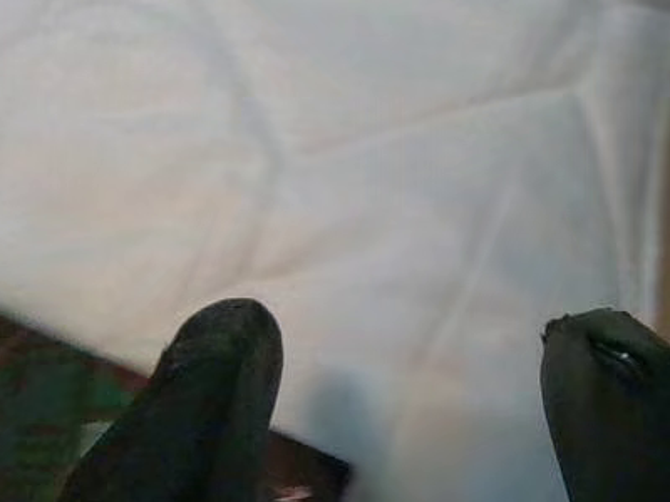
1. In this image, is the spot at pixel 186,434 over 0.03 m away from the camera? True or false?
true
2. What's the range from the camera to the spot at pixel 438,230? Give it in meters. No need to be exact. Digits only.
0.18
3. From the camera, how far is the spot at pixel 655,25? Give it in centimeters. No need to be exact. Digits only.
24
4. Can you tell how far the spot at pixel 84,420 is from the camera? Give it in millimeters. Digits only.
163
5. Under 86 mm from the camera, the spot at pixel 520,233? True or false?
false
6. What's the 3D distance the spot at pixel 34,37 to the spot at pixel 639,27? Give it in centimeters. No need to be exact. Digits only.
20
